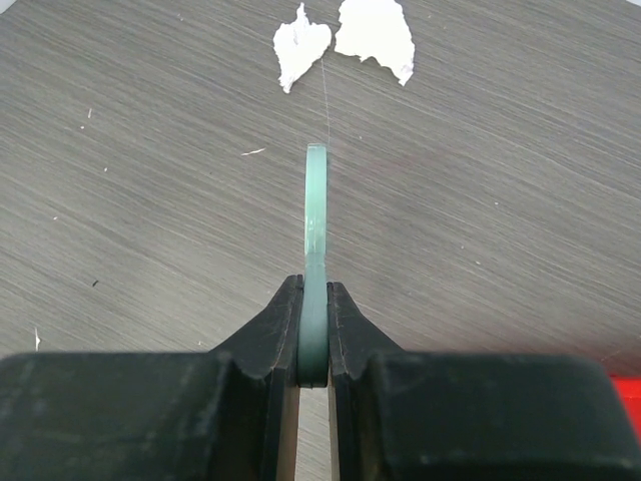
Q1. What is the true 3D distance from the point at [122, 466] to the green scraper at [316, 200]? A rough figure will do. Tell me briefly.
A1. About 4 in, straight-line.

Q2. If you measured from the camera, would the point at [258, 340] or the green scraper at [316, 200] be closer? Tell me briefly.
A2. It's the point at [258, 340].

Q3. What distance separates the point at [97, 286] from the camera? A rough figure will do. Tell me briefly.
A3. Depth: 16 in.

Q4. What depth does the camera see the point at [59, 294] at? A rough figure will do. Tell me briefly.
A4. That's 16 in.

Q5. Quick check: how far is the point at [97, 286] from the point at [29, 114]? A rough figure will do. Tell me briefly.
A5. It's about 8 in.

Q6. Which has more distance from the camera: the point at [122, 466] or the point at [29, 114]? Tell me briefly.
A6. The point at [29, 114] is more distant.

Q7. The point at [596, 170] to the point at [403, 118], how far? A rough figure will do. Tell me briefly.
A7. Looks like 8 in.

